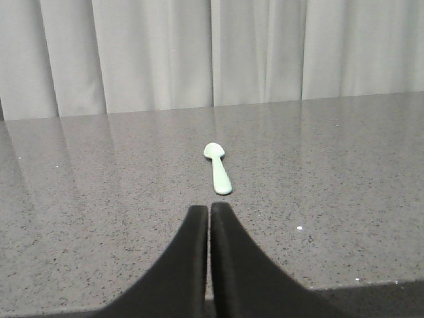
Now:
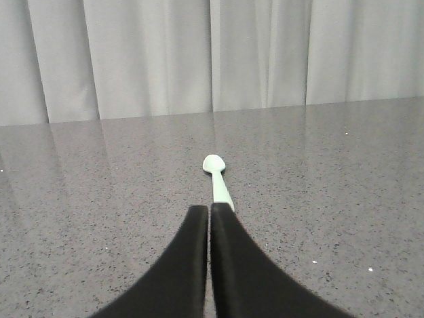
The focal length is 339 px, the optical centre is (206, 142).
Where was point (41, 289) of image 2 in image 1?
[66, 248]
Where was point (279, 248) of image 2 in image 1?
[269, 218]
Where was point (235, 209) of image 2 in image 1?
[232, 189]
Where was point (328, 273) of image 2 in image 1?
[310, 236]
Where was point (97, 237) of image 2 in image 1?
[111, 210]
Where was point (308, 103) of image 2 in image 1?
[303, 98]
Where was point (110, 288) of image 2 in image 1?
[125, 248]
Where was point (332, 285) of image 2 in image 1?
[313, 244]
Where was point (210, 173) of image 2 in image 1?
[210, 159]
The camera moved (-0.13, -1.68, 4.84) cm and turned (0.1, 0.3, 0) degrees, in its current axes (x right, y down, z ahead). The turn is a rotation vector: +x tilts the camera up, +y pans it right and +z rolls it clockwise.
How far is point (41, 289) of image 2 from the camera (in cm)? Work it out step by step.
In image 1: (66, 248)
Lens distortion: small
Without the rotation = (66, 248) rotated by (-0.1, -0.3, 0) degrees = (64, 249)
Disparity in y = 249 - 289 = -40 px
Pixels from centre = 249 - 142 = 107 px
Depth = (focal length × move down - pixels from centre × move ahead) / disparity = (339 × (-1.68) - 107 × 4.84) / (-40) = (-569.52 - 517.88) / (-40) = -1087.4 / (-40) = 27.2 cm
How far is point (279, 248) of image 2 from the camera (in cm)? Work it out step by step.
In image 1: (269, 218)
Lens distortion: small
Without the rotation = (269, 218) rotated by (-0.1, -0.3, 0) degrees = (267, 219)
Disparity in y = 219 - 248 = -29 px
Pixels from centre = 219 - 142 = 77 px
Depth = (focal length × move down - pixels from centre × move ahead) / disparity = (339 × (-1.68) - 77 × 4.84) / (-29) = (-569.52 - 372.68) / (-29) = -942.2 / (-29) = 32.5 cm
